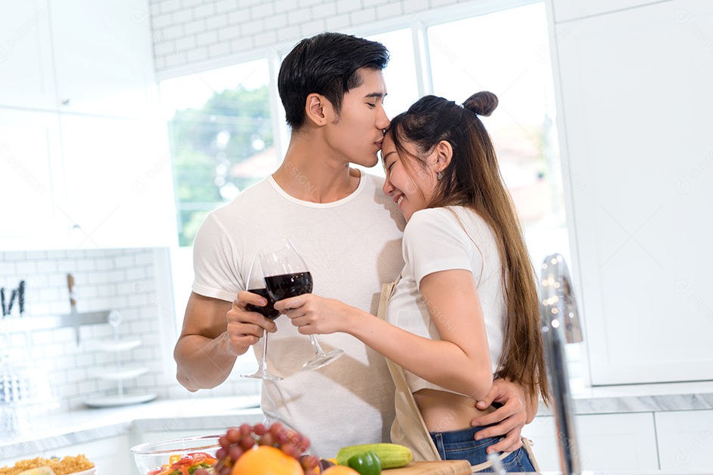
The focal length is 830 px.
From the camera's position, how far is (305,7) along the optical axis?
4.11 m

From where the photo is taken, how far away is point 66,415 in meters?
4.07

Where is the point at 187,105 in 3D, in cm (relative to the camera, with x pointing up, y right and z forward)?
(73, -93, 457)

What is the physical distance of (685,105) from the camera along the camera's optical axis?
306 centimetres

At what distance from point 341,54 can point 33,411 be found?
2.83 meters

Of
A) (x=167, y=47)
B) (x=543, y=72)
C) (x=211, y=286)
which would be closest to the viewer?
(x=211, y=286)

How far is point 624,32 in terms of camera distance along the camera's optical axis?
10.3 feet

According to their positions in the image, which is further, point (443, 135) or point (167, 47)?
point (167, 47)

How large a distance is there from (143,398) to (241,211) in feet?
8.10

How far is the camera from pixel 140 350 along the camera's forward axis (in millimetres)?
4521

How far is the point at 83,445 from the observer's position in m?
3.47

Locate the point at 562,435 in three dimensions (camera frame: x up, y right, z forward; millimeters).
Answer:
(-261, 271, 1091)

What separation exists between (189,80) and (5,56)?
1.08m

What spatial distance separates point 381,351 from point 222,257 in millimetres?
618

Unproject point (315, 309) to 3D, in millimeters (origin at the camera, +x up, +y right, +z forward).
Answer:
(-129, -73, 1487)

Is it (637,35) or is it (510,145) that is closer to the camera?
(637,35)

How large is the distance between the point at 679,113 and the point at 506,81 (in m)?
0.91

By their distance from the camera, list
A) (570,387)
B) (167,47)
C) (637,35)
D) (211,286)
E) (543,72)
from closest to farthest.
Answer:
(570,387)
(211,286)
(637,35)
(543,72)
(167,47)

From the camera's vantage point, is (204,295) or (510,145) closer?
(204,295)

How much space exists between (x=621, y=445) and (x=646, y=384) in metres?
0.29

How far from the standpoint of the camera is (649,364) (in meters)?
3.13

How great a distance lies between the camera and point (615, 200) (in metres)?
3.16

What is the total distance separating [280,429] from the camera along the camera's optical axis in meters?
1.21
